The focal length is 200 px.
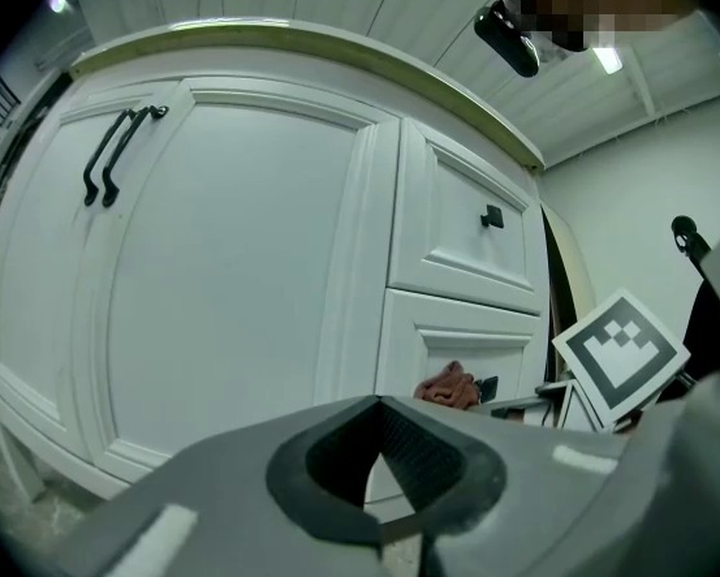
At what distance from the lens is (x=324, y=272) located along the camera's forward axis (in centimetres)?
16.3

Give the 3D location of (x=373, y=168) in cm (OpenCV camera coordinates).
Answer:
(1.2, -12.3, 18.5)

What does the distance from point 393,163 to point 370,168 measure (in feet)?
0.103

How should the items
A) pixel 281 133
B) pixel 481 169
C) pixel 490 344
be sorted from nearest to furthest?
pixel 281 133, pixel 490 344, pixel 481 169

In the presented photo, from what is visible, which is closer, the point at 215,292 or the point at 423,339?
the point at 215,292

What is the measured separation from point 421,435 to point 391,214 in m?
0.179

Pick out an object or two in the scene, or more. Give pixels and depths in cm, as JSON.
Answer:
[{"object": "cloth", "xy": [448, 387], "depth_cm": 15.5}]

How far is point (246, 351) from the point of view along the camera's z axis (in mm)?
137

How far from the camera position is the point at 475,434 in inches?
2.15

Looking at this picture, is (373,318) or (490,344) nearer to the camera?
(373,318)

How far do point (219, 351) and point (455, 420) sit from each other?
0.532 feet

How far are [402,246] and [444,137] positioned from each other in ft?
0.632

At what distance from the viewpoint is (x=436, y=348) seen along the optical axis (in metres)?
0.184

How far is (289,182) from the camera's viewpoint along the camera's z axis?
164mm

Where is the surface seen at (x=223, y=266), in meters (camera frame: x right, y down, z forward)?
(-0.108, -0.018, 0.140)

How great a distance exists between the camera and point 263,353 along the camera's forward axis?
14.1cm

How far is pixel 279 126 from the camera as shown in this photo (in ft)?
0.546

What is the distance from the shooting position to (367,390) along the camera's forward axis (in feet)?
0.510
